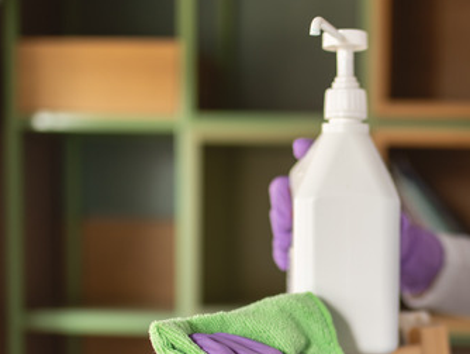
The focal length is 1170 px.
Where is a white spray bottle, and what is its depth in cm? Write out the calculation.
Location: (348, 215)
Edge pixels: (328, 23), (359, 353)
Size in pixels = sqrt((359 - 328)^2 + (353 - 23)^2) = 331 px
Actual size: about 23.0 cm
Distance = focal length * actual size / size in pixels = 1170 * 23.0 / 331 = 81.3 cm
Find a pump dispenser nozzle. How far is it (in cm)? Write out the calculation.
Location: (345, 78)
Edge pixels: (322, 17), (351, 119)
Size in pixels = sqrt((351 - 322)^2 + (119 - 17)^2) = 106 px
Actual size: about 7.3 cm
Distance = focal length * actual size / size in pixels = 1170 * 7.3 / 106 = 80.6 cm
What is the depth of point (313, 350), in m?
0.790
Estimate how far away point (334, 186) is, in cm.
79.6
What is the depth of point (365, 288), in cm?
82.1
